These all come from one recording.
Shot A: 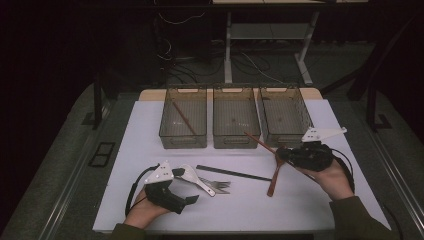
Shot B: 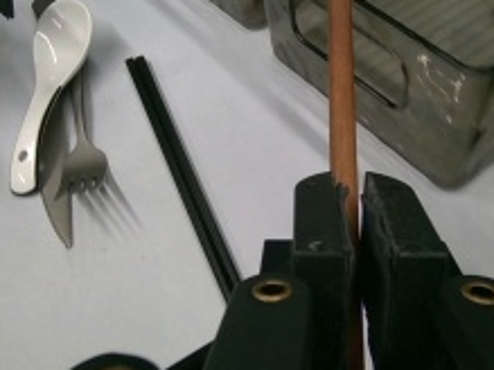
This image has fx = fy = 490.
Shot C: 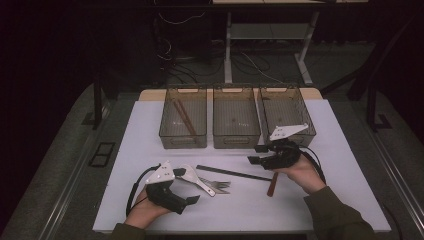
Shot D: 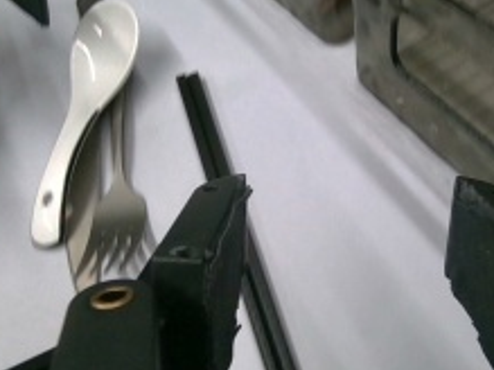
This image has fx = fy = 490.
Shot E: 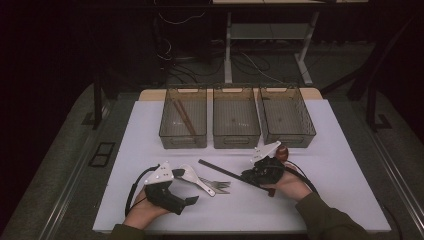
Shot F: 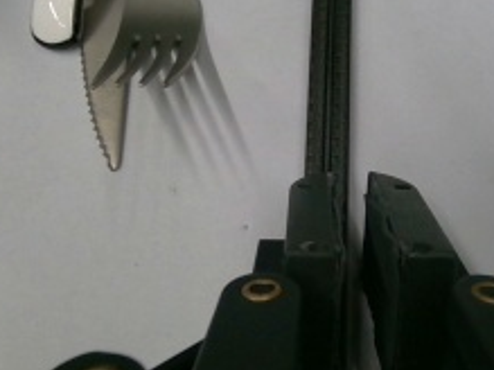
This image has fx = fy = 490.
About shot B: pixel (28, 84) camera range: 13.4 inches
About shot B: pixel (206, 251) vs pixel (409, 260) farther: Pixel (206, 251)
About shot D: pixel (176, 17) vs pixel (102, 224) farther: Pixel (176, 17)
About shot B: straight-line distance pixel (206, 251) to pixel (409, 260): 6.7 inches
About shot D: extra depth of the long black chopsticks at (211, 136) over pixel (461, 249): 6.0 inches
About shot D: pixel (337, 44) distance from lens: 10.3 inches
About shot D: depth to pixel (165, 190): 9.1 inches
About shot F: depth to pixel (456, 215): 4.4 inches
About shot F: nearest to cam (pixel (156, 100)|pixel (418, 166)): Pixel (418, 166)
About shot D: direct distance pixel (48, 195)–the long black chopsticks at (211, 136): 3.0 inches
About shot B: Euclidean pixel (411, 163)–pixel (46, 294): 7.3 inches
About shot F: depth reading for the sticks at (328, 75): 5.3 inches
